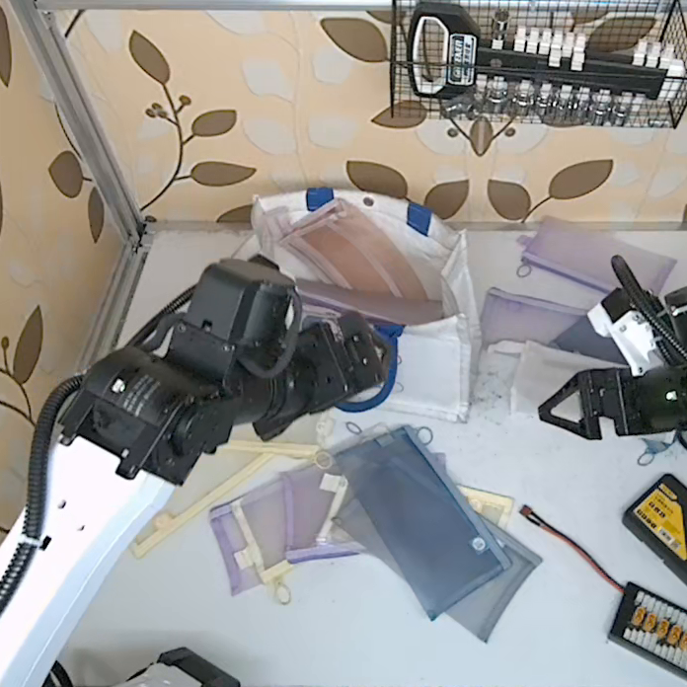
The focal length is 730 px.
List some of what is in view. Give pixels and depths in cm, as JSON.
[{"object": "pink mesh pouch", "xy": [335, 231], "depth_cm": 96.6}, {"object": "purple mesh pouch", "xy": [506, 314], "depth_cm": 113.5}]
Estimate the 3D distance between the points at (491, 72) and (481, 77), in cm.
1.4
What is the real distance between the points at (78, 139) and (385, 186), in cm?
47.7
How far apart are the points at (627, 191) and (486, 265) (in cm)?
26.6
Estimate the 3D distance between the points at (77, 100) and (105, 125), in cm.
7.0
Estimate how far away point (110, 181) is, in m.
1.182
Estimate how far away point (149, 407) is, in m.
0.438
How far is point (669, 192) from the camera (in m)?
1.216
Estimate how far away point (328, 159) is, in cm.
116.9
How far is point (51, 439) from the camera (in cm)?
43.6
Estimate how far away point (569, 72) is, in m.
0.843
